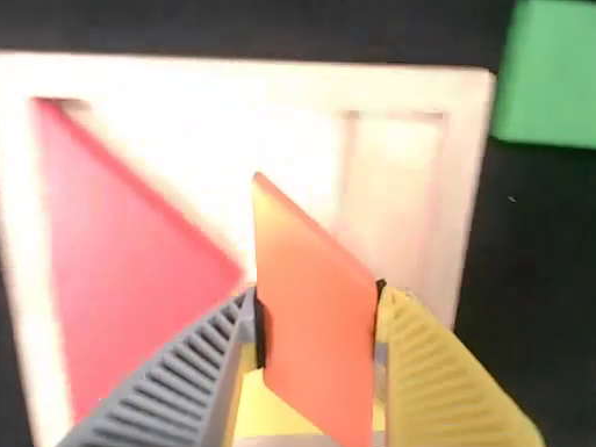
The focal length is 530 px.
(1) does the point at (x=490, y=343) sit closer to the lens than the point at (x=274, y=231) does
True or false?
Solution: false
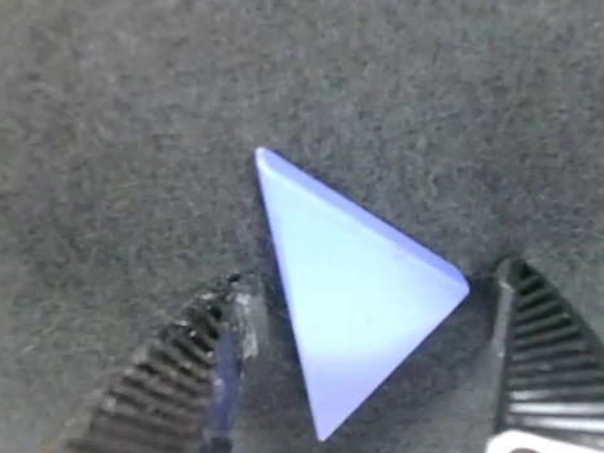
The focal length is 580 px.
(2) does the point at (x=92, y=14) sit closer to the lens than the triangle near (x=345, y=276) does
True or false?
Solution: true
